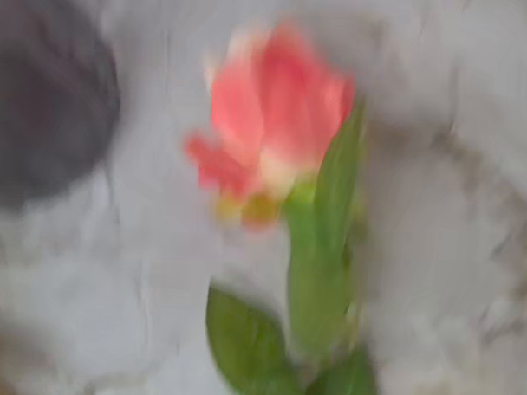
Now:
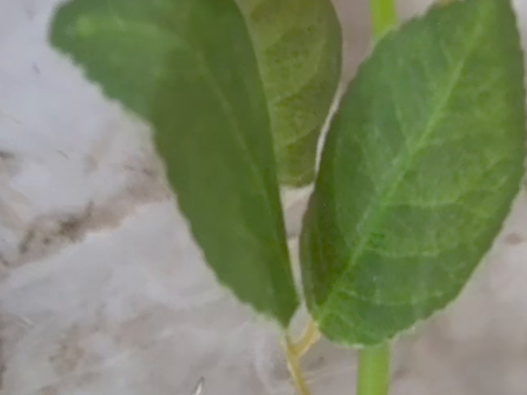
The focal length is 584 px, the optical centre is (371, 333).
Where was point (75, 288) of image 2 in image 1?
out of view
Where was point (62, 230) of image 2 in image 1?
out of view
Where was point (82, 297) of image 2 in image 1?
out of view
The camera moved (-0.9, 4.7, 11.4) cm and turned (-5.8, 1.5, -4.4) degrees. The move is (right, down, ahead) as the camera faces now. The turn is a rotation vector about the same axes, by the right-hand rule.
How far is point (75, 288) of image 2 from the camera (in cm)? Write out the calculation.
Match in image 1: out of view, so can't triangulate
Depth ≈ 13.4 cm
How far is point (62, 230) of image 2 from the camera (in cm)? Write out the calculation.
Match in image 1: out of view, so can't triangulate
Depth ≈ 13.6 cm
